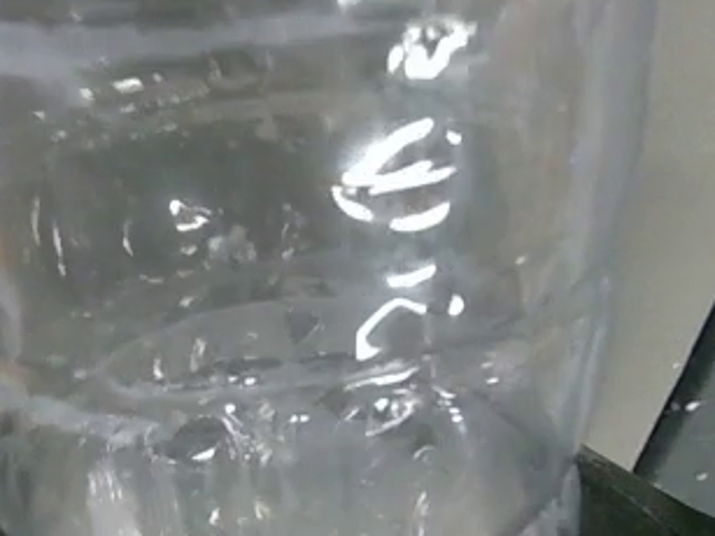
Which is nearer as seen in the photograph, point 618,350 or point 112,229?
point 112,229

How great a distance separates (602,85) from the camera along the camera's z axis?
11.2 centimetres

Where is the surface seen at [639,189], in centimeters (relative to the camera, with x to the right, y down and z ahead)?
(3.6, -1.0, 12.4)

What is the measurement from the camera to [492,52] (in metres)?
0.10

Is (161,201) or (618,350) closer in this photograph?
(161,201)

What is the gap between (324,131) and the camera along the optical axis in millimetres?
102

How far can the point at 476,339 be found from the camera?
116 mm

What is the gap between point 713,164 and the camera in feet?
0.40

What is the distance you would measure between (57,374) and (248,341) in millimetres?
25

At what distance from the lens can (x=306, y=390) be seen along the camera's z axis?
0.350 feet

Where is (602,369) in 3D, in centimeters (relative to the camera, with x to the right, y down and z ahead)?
(3.7, 1.6, 14.1)

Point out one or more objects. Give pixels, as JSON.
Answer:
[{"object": "clear bottle", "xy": [278, 318]}]

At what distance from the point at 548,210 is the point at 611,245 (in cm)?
1.6

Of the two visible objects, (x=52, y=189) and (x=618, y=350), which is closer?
(x=52, y=189)

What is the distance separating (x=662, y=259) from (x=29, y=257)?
85mm

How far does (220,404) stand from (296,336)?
0.039ft

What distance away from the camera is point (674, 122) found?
4.65 inches

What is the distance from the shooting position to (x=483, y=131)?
0.11 m
